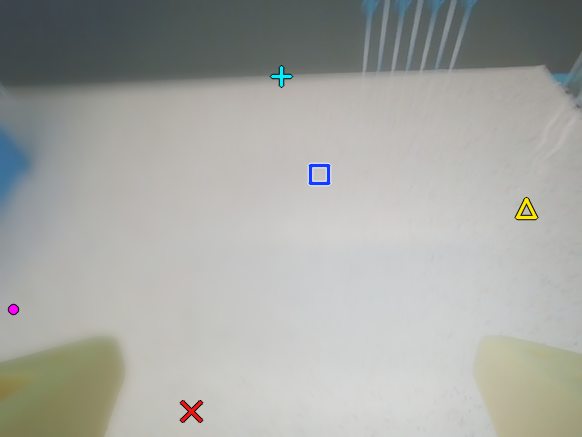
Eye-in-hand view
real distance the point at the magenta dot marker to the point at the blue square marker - 29.0 cm
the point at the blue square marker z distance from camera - 35.7 cm
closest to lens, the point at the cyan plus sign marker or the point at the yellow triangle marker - the point at the yellow triangle marker
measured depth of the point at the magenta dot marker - 28.7 cm
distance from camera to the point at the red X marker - 23.3 cm
